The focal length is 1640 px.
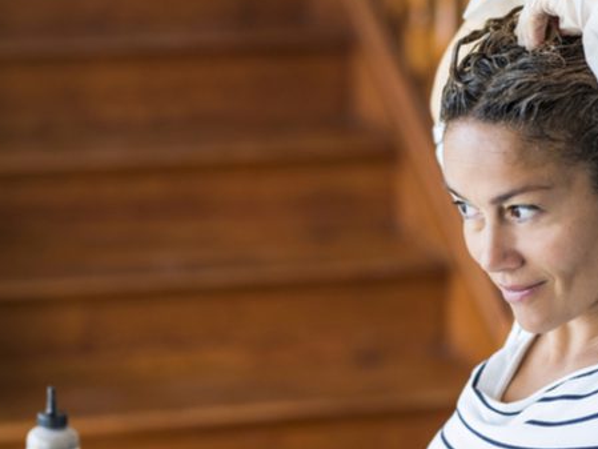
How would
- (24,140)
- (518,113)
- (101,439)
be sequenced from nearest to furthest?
(518,113), (101,439), (24,140)

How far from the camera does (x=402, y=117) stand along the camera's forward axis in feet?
10.8

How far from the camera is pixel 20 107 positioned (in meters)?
3.53

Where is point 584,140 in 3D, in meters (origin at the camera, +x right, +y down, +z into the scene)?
(0.24, -0.07, 1.36)

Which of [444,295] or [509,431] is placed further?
[444,295]

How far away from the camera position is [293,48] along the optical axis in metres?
3.54

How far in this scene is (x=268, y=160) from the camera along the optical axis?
10.9 ft

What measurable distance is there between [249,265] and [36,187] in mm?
472

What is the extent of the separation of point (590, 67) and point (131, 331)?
1.98 metres

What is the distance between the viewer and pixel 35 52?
3.46 meters

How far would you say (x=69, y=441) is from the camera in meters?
1.80

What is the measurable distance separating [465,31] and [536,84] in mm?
283

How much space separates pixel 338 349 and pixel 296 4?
960 millimetres

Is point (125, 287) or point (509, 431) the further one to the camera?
point (125, 287)

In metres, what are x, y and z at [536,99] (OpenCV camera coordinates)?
(0.20, -0.11, 1.37)

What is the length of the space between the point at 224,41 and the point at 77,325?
73 centimetres

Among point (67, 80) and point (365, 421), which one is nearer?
point (365, 421)

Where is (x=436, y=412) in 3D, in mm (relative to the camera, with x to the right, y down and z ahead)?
(249, 341, 2970)

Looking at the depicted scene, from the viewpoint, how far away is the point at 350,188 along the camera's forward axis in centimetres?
340

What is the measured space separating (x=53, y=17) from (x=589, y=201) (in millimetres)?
2518

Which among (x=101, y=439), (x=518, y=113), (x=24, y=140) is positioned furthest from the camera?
(x=24, y=140)

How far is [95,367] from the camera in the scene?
3.15 m

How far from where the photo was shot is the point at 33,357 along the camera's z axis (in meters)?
3.15
